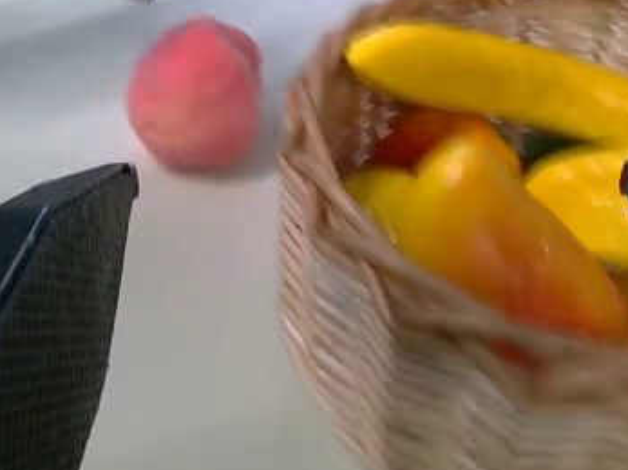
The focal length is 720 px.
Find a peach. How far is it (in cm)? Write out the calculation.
Location: (192, 94)
Opposite edges: (193, 20), (193, 169)
Apparent size = 169 - 20 = 149 px
Physical size ≈ 6.9 cm
Distance = focal length · physical size / apparent size = 720 · 6.9 / 149 = 33.3 cm
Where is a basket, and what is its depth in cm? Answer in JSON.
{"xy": [578, 467], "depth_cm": 16.9}
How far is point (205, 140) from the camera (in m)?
0.32
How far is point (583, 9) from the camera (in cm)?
29.9
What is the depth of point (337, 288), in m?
0.19
